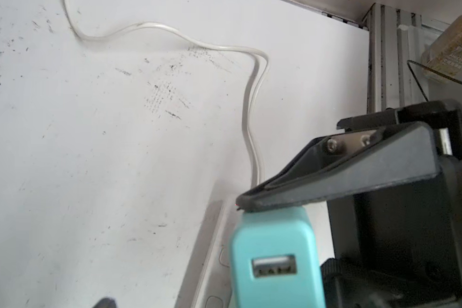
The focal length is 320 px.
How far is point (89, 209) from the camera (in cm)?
33.1
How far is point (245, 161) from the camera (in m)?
0.39
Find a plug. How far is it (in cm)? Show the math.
Position in the image: (276, 276)
Edges: (232, 299), (323, 288)
Size in the image = √((323 − 232)² + (299 − 288)²) = 92 px
True size ≈ 2.6 cm
Distance = focal length × true size / size in the image = 320 × 2.6 / 92 = 9.0 cm
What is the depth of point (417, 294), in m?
0.13
